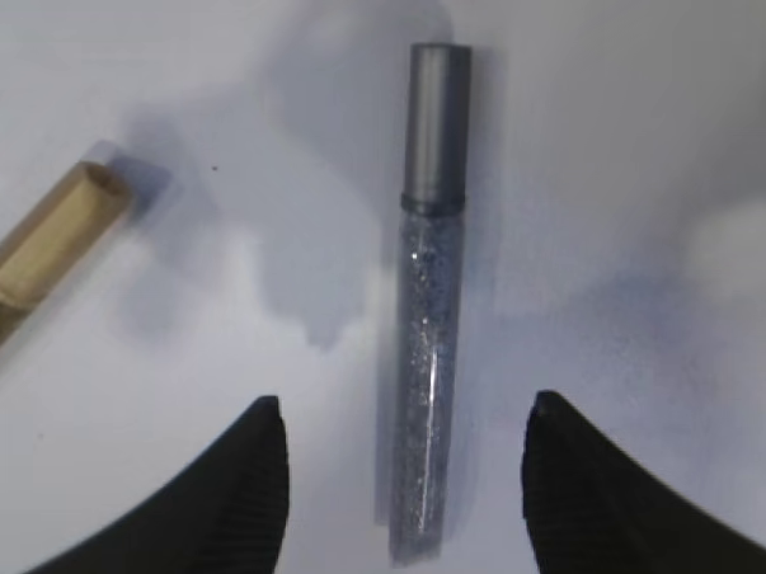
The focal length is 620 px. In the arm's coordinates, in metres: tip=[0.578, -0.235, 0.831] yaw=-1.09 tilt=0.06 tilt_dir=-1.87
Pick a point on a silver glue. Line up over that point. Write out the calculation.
Silver glue: at (426, 370)
Where the gripper would land: (397, 351)
Error right in the image ≈ 0.007 m
Error up in the image ≈ -0.005 m
Image right, in the arm's axes = (cos(yaw), sin(yaw)) = (cos(-1.09), sin(-1.09)) = (0.462, -0.887)
Image up, in the arm's axes = (-sin(yaw), cos(yaw)) = (0.887, 0.462)
Move = error right × image right + error up × image up = 0.007 × (0.462, -0.887) + (-0.005) × (0.887, 0.462) = (-0.001, -0.009) m
Goal = tip + move = (0.578, -0.235) + (-0.001, -0.009) = (0.577, -0.244) m
Length of the move = √((-0.001)² + (-0.009)²) = 0.009 m
Lined up already (within 0.02 m)? 0.009 < 0.02, so yes
